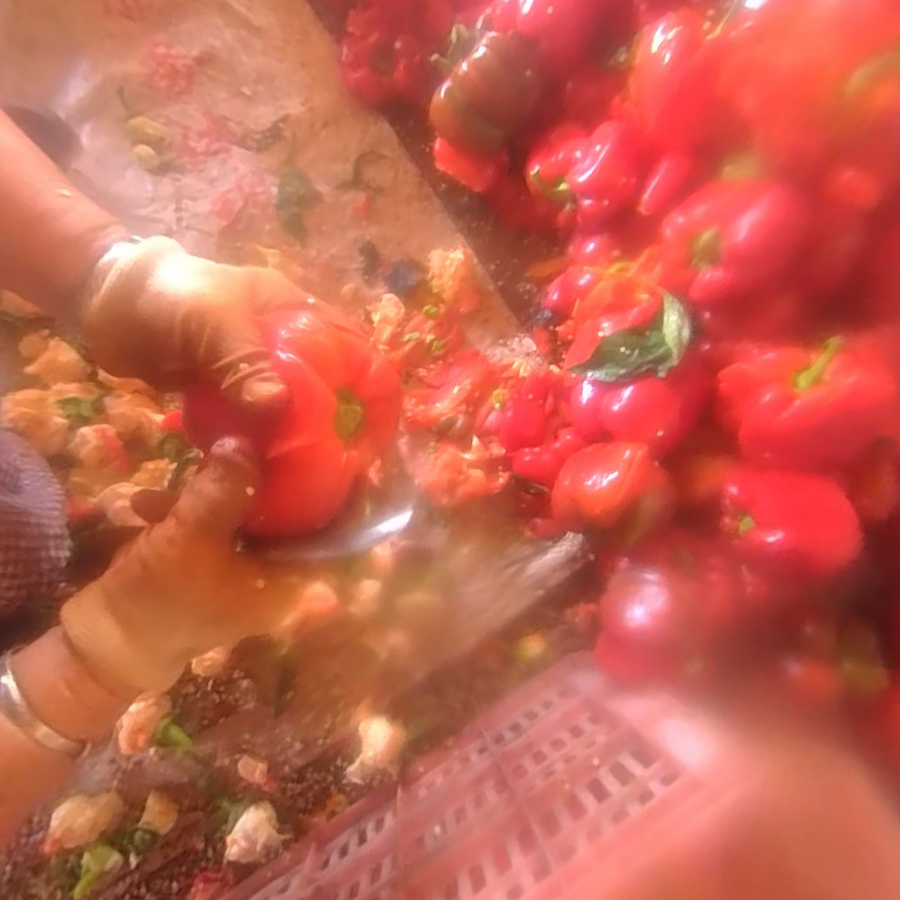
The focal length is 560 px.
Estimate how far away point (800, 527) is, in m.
0.406
